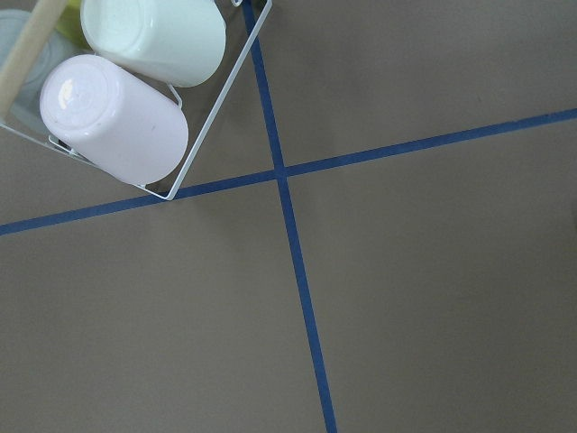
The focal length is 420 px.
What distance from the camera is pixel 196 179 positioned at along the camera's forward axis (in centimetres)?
41.6

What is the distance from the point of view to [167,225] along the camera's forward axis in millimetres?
413

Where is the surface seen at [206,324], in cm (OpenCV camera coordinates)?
(-8.0, 10.2, 40.5)

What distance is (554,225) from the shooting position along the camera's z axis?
0.400m

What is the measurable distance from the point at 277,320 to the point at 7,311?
0.874 ft

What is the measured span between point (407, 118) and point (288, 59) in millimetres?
133

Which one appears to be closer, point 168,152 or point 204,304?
point 168,152

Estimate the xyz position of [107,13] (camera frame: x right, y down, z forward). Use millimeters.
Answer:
(-115, -130, 265)

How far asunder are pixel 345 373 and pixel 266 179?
20.2cm

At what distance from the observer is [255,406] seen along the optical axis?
0.398m

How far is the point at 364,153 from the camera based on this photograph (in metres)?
0.412

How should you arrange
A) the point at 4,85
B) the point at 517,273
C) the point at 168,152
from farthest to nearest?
1. the point at 517,273
2. the point at 168,152
3. the point at 4,85

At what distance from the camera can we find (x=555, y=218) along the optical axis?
0.400m

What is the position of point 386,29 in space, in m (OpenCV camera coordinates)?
(0.097, -0.190, 0.419)

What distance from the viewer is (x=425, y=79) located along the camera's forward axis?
16.32 inches

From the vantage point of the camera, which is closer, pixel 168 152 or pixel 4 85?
pixel 4 85

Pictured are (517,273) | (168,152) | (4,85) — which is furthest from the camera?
(517,273)

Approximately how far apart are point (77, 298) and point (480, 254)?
0.394 metres

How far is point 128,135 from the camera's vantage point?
275mm

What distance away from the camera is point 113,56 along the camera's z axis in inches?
10.64

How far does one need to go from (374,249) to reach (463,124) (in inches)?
5.92

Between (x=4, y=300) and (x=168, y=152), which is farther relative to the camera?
(x=4, y=300)

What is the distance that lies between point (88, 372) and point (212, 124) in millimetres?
270
